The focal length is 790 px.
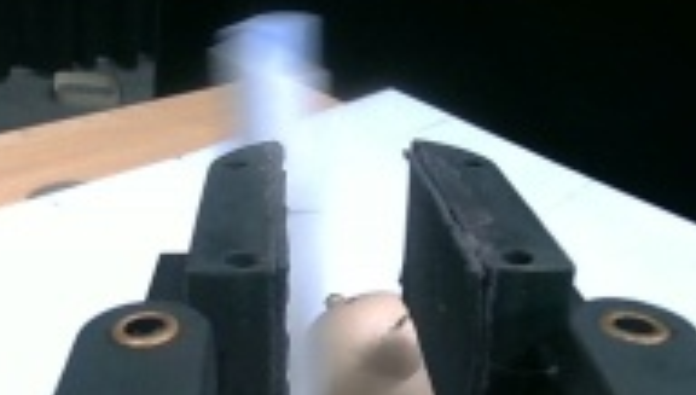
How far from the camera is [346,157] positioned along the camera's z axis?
1.451 feet

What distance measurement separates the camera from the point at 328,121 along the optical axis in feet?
1.59

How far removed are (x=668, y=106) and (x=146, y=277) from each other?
48.3 centimetres

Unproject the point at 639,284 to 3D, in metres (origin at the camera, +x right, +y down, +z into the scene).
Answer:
(0.137, 0.042, 0.376)

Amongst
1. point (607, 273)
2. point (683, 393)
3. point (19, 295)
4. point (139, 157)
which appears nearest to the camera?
point (683, 393)

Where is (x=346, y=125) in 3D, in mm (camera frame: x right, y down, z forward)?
(-2, -43, 486)

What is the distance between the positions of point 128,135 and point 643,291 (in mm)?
281

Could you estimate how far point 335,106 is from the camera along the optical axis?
0.51m

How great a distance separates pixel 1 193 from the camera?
0.35 m

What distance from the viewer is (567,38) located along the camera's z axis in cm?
70.3

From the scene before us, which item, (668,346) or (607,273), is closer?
(668,346)

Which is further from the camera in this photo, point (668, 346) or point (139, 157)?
point (139, 157)

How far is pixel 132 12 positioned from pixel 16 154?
5.946 feet

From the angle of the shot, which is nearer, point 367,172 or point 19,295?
point 19,295

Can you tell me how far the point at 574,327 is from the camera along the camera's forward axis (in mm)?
78

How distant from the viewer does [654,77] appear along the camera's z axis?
0.65 metres

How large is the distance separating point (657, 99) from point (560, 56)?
0.330ft

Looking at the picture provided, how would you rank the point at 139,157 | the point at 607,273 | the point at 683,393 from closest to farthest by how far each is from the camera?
the point at 683,393 < the point at 607,273 < the point at 139,157

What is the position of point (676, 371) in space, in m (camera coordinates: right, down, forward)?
(0.029, 0.016, 0.070)

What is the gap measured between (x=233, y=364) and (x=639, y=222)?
0.39 meters

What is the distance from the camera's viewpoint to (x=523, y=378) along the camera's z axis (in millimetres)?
84

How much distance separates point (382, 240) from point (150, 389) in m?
0.30

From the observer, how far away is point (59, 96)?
190.5cm
